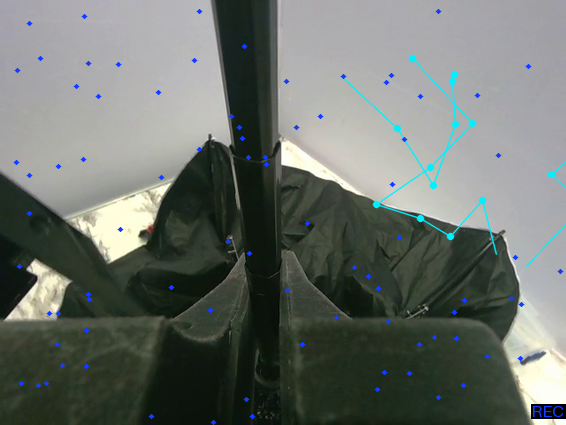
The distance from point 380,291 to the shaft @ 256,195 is 24.4 cm.
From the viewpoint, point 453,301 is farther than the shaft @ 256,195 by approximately 25.9 cm.
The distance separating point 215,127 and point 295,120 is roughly 19.1 cm.
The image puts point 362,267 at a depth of 31.3 cm.
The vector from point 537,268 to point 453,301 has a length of 25.7 cm.
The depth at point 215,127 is 78.5 cm.
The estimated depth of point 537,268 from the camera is 49.8 cm.
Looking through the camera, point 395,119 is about 59.9 cm away.
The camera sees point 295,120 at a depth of 83.1 cm.
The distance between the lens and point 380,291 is 29.6 cm.
